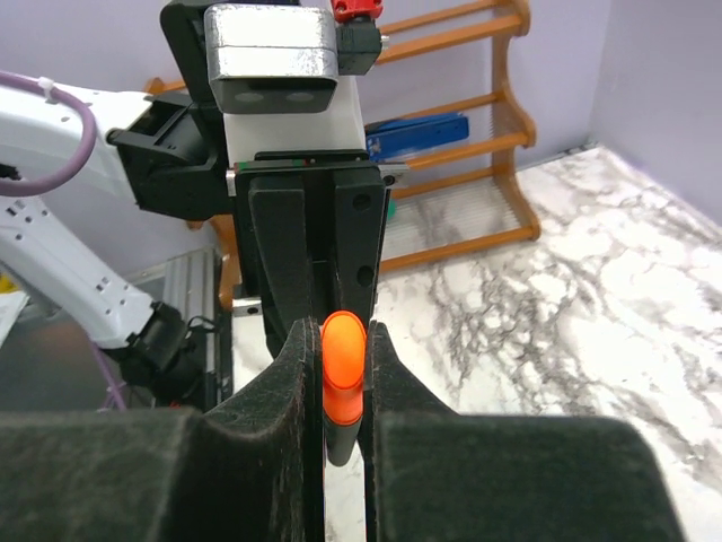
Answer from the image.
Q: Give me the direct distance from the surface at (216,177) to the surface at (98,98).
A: Looks like 0.111 metres.
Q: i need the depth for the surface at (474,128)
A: Estimated at 0.715 metres.
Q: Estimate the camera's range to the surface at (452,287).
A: 0.643 metres, roughly.
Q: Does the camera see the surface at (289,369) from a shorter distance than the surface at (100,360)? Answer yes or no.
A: Yes.
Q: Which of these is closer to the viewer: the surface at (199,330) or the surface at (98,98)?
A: That would be the surface at (98,98).
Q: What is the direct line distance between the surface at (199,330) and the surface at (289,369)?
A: Straight line: 0.616 metres.
